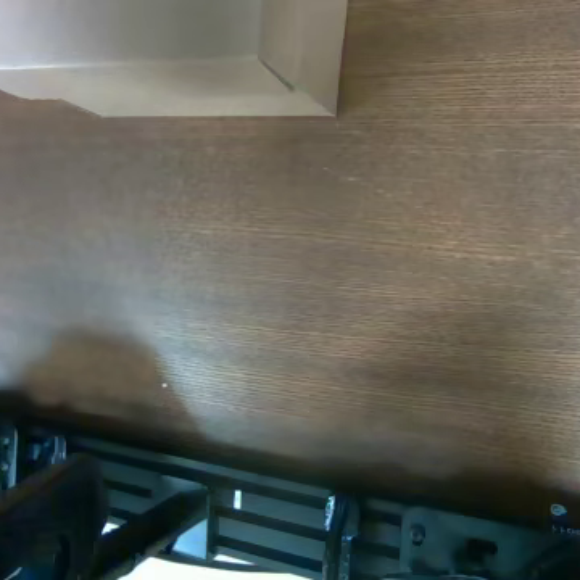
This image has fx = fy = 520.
> Shift needed to aim at the box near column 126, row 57, excluding any forward motion in inches?
4.6 to the left, 2.7 up
> Tell me how much farther the gripper must advance to line up with the box. [inches] Number only.
8.3
